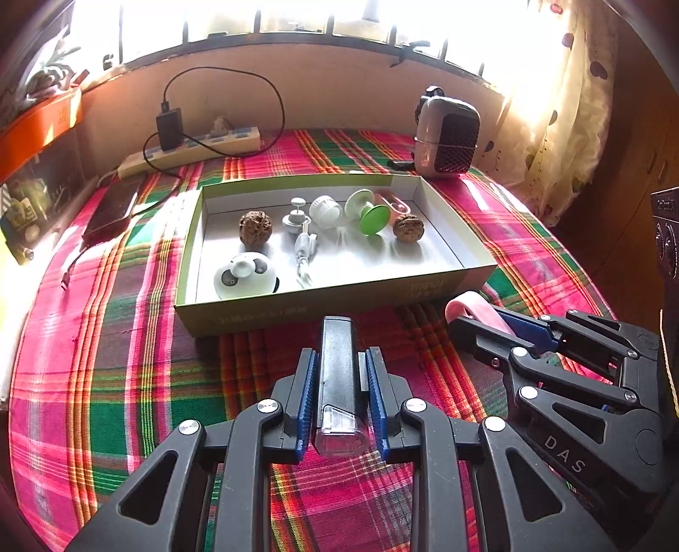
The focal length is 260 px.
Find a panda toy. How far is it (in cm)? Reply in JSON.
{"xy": [244, 276], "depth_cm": 16.9}
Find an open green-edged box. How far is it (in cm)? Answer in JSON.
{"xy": [331, 297], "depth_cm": 15.8}
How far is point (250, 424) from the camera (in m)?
0.069
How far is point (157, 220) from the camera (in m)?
0.232
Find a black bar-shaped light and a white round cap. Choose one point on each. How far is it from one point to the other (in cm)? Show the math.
Black bar-shaped light: at (337, 373), depth ≈ 10.1 cm
White round cap: at (325, 210), depth ≈ 22.5 cm
Difference across the image ≈ 10.4 cm
Depth difference = 22.5 - 10.1 = 12.4 cm
Distance = √(difference across the image² + depth difference²) = √(10.4² + 12.4²) = 16.2 cm
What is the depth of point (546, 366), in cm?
8.1
